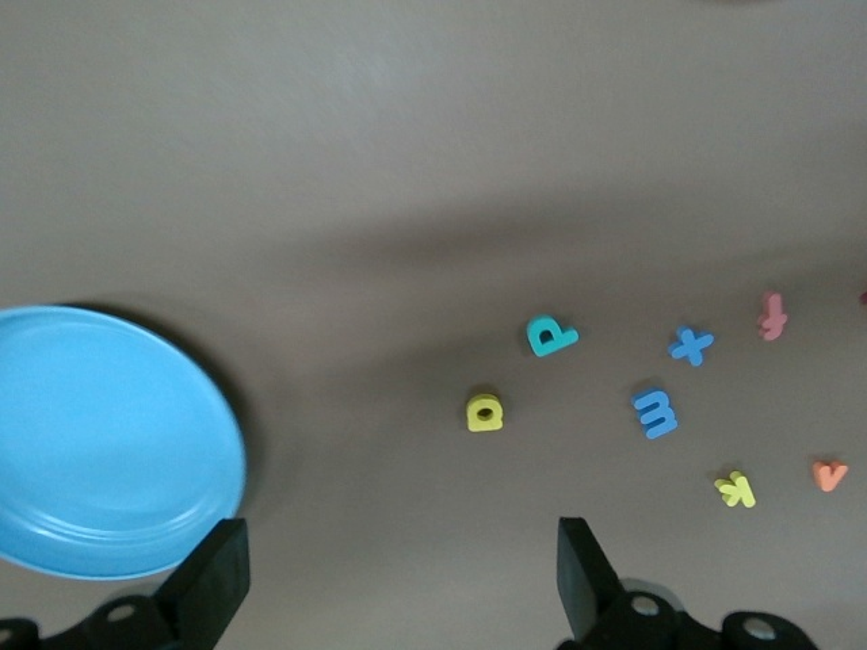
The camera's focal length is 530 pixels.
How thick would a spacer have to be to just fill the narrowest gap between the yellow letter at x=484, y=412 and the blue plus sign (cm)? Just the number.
12.0
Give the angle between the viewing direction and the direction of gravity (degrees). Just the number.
19
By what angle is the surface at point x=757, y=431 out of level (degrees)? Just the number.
0
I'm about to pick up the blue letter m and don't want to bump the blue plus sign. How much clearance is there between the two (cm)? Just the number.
2.5
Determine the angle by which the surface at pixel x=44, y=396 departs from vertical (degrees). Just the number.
89
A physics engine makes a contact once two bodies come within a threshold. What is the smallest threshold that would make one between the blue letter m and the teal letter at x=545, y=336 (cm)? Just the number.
6.6
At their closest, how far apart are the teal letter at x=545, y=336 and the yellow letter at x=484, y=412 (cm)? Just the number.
4.1
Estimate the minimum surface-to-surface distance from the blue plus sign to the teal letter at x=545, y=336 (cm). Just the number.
6.6
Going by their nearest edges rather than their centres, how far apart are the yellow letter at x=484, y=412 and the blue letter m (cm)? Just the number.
9.3
